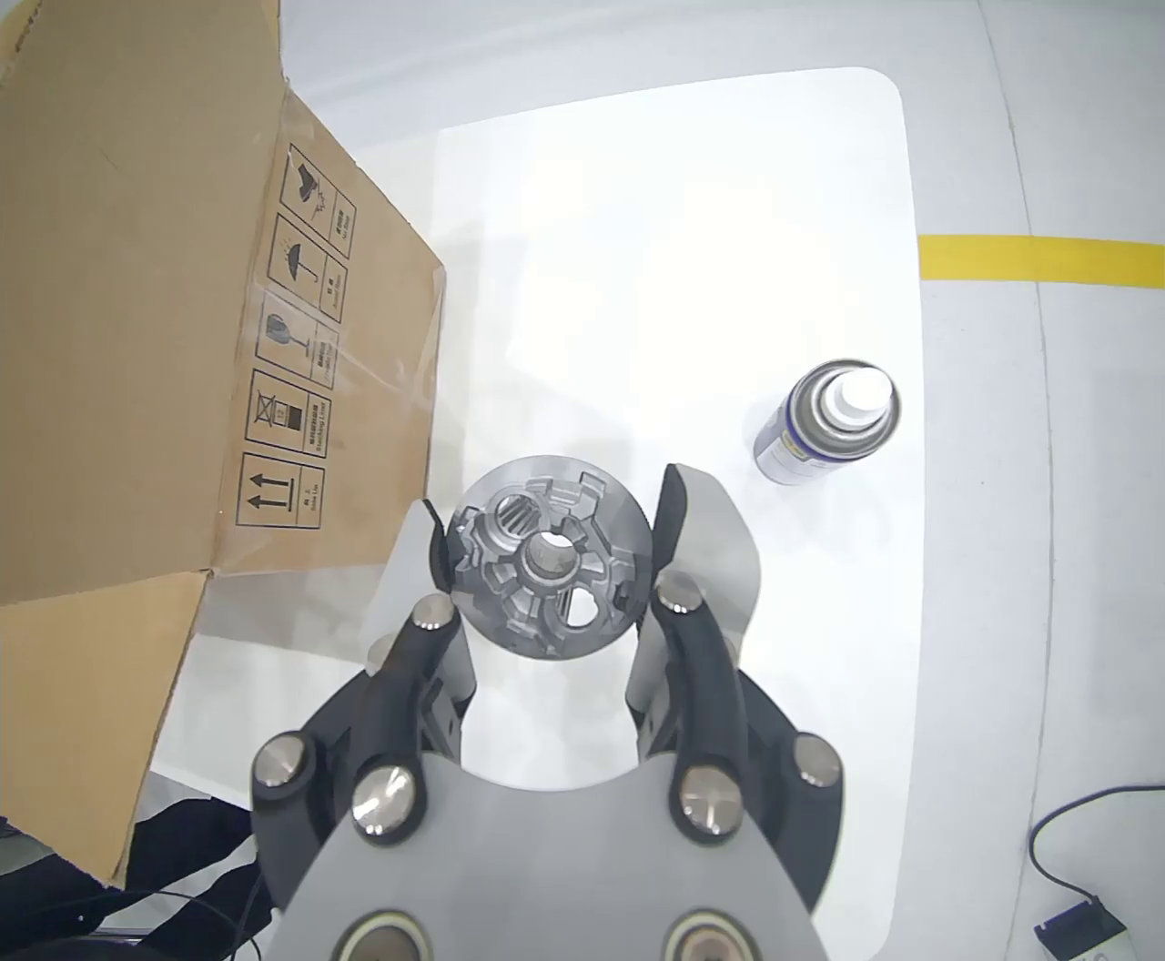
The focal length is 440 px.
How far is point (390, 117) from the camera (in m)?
1.20
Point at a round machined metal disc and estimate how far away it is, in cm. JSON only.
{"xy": [588, 559], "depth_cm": 11.3}
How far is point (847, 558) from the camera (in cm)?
26.5
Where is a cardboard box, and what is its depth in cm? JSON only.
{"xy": [220, 318], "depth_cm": 17.8}
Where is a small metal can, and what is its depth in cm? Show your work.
Pixel: (839, 411)
Edges: (805, 376), (842, 464)
Apparent size = sqrt((842 - 805)^2 + (464 - 376)^2) = 95 px
True size: about 4.2 cm
Distance = focal length * true size / apparent size = 440 * 4.2 / 95 = 19.5 cm
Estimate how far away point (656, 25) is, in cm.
103.7
